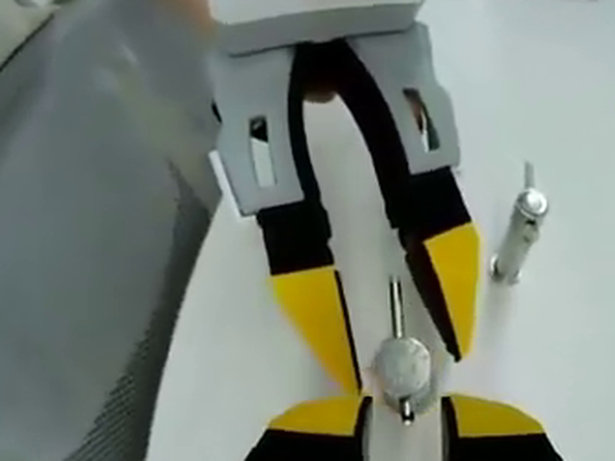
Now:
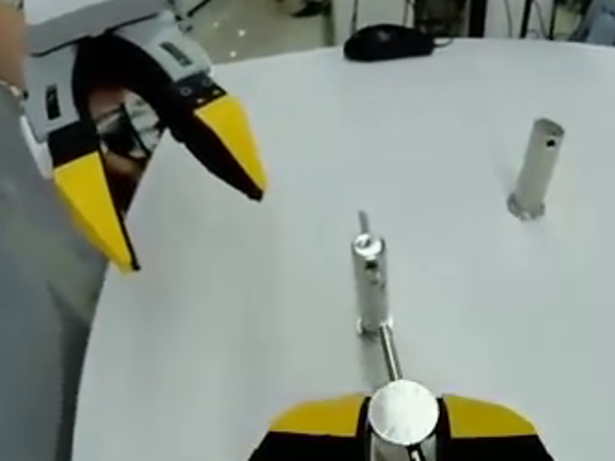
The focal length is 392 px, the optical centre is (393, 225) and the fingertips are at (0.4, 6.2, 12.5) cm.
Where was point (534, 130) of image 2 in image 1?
out of view
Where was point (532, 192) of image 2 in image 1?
out of view
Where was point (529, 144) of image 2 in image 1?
out of view
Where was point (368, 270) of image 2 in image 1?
[526, 225]
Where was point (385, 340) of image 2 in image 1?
[513, 285]
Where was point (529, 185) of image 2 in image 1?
out of view
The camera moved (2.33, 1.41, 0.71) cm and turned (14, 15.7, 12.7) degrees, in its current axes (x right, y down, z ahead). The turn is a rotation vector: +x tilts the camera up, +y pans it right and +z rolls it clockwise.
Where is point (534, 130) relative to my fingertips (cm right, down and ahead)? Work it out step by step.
Same point in image 1: out of view, so can't triangulate
Estimated depth ≈ 21.3 cm
Right of the camera ≈ 8.2 cm
Down from the camera ≈ -5.5 cm
From the fingertips = (right, down, depth) − fingertips = (8.2, -5.5, 21.3) − (0.4, 6.2, 12.5) = (7.8, -11.7, 8.8) cm
Would the fingertips close on that exact spot? no
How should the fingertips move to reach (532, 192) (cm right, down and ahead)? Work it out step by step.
Same point in image 1: out of view, so can't triangulate
Estimated depth ≈ 23.5 cm
Right of the camera ≈ 8.8 cm
Down from the camera ≈ -2.0 cm
From the fingertips = (right, down, depth) − fingertips = (8.8, -2.0, 23.5) − (0.4, 6.2, 12.5) = (8.4, -8.2, 11.0) cm
Would the fingertips close on that exact spot? no
